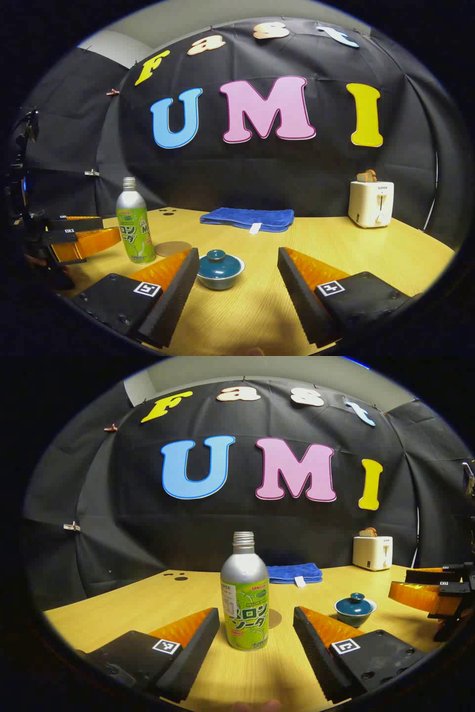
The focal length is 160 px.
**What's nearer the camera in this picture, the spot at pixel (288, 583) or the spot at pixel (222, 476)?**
the spot at pixel (288, 583)

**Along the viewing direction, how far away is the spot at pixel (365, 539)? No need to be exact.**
52 cm

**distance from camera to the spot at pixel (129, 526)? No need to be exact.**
61 cm

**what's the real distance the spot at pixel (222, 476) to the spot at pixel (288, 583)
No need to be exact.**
50 cm

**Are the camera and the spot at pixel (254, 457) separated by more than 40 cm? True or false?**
true

